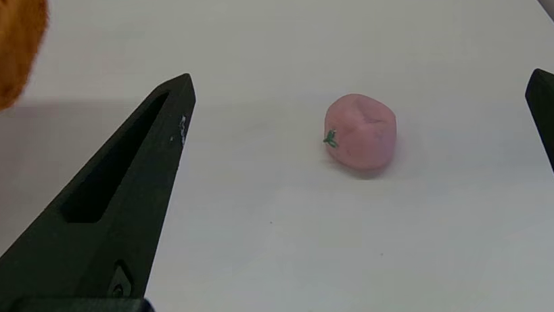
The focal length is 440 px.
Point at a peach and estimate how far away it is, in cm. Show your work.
Pixel: (360, 132)
Edge pixels: (358, 172), (362, 94)
Apparent span = √((362 - 358)² + (172 - 94)²) = 78 px
True span ≈ 5.9 cm
Depth = focal length × true span / apparent span = 440 × 5.9 / 78 = 33.3 cm
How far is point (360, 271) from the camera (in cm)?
26.9
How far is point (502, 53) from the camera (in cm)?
46.1
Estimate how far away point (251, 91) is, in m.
0.417
